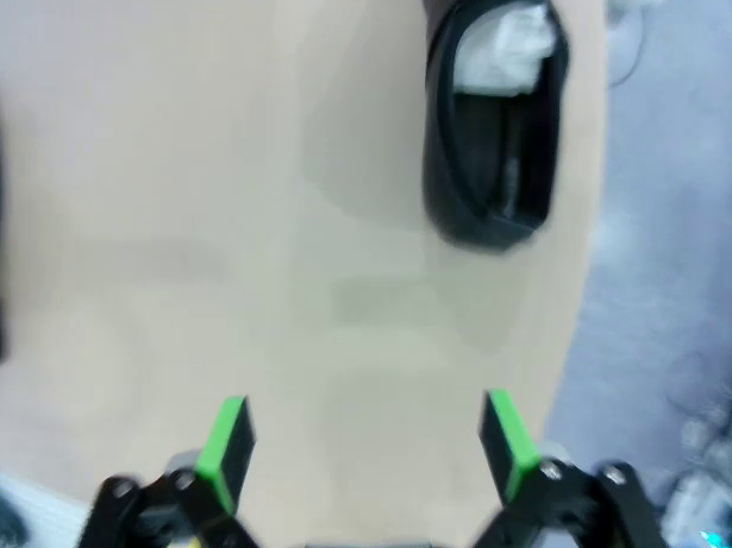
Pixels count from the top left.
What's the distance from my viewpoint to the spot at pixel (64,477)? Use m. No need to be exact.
I'd say 0.34m.
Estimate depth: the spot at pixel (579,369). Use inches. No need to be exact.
Around 50in.
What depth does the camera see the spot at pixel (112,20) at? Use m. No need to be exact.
0.25m or so.
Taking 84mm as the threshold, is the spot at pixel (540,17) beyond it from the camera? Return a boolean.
True
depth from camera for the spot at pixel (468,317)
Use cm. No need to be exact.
Roughly 30cm.
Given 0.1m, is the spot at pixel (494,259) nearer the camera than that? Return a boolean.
False
